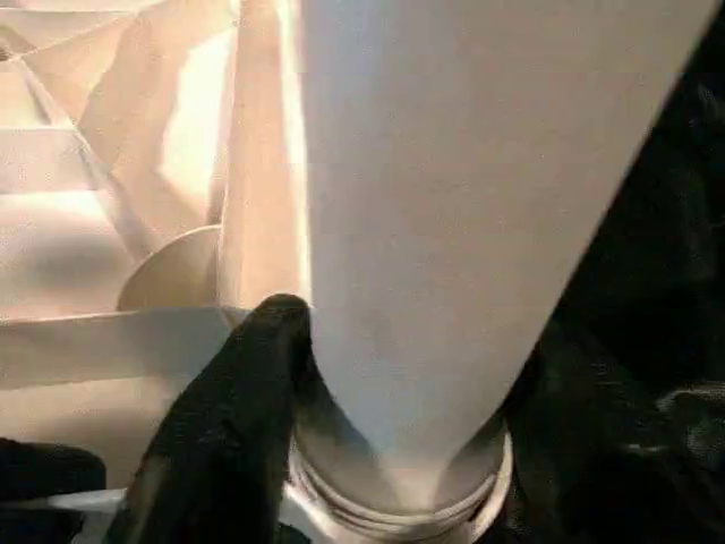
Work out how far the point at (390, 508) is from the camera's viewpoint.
Around 9.6 centimetres.
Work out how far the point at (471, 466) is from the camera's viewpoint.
Around 9.5 centimetres.
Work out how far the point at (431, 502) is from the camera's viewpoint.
Around 9.5 centimetres.
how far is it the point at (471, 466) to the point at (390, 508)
They're about 2.0 centimetres apart.
